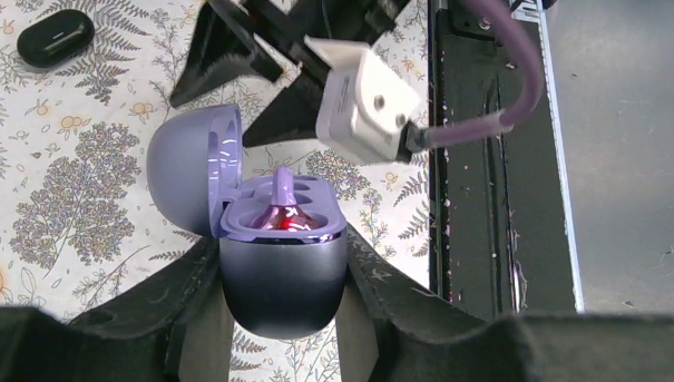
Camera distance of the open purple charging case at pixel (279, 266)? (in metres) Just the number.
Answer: 0.094
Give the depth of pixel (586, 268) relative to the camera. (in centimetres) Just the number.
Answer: 46.5
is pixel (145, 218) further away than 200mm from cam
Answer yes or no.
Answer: yes
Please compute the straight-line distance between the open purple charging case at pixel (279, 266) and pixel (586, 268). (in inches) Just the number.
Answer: 17.5
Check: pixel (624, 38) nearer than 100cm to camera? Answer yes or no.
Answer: yes
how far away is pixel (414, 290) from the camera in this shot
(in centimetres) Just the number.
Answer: 9.4
